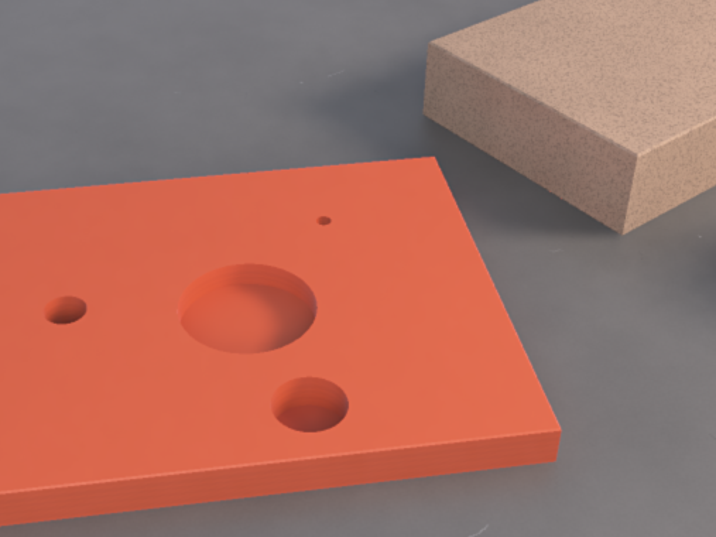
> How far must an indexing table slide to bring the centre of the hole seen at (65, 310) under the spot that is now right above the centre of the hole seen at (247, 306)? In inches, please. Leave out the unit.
2.4
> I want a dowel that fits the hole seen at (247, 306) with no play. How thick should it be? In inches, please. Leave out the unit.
1.8
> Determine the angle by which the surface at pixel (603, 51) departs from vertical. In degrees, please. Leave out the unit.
90
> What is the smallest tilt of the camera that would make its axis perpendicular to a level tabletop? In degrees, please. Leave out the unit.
52
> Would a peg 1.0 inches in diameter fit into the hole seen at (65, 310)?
Nope
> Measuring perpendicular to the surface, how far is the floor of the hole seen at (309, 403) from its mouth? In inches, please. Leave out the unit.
0.5
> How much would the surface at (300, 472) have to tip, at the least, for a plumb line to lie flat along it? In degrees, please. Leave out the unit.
0
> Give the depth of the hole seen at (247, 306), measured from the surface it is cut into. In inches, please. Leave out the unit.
0.4
